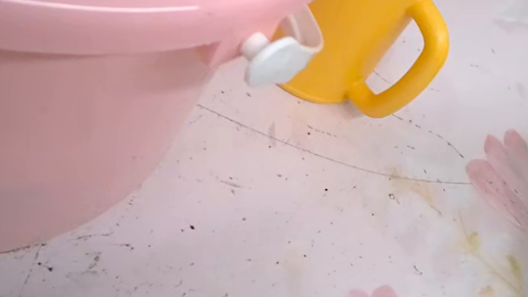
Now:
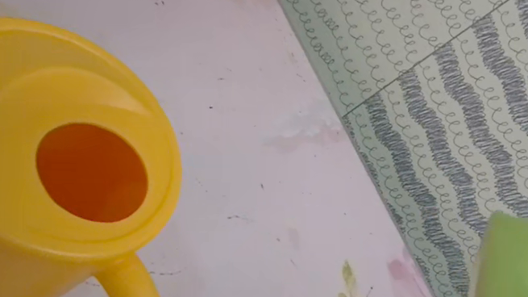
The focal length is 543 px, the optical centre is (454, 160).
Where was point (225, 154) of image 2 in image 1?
[464, 24]
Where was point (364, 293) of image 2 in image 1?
out of view
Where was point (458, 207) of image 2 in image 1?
out of view
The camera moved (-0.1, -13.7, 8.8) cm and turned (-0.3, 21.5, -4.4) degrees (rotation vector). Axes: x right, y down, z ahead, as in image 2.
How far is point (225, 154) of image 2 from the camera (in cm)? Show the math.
Match in image 1: (464, 24)
Lens distortion: small, but non-square pixels can throw off triangulation
Depth by eye ≈ 44.1 cm
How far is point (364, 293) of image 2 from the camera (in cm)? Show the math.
Match in image 1: out of view, so can't triangulate
Depth by eye ≈ 51.8 cm
